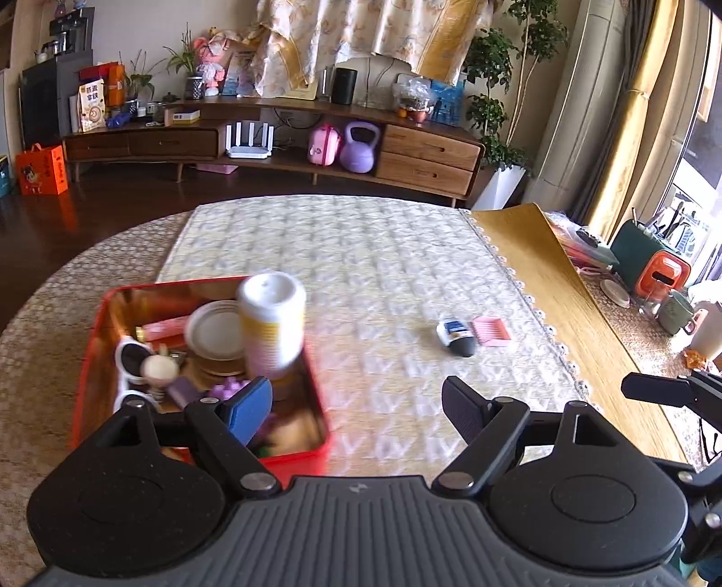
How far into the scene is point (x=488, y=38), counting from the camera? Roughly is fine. about 119 cm
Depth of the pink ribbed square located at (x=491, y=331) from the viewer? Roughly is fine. about 39 cm
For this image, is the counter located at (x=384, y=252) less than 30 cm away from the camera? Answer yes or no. no
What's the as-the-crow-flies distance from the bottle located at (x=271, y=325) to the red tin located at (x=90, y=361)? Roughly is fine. about 16 cm
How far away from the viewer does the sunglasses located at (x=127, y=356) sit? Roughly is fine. about 24 cm
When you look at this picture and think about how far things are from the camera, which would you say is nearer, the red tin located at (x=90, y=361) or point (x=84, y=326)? the red tin located at (x=90, y=361)
